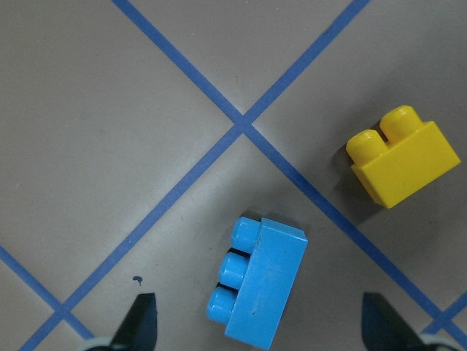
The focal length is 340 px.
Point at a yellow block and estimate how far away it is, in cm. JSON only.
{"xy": [395, 168], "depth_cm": 24.9}
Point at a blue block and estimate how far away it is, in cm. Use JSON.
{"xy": [260, 279], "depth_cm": 26.2}
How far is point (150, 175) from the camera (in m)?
0.29
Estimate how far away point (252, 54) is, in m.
0.28
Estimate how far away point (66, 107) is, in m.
0.29
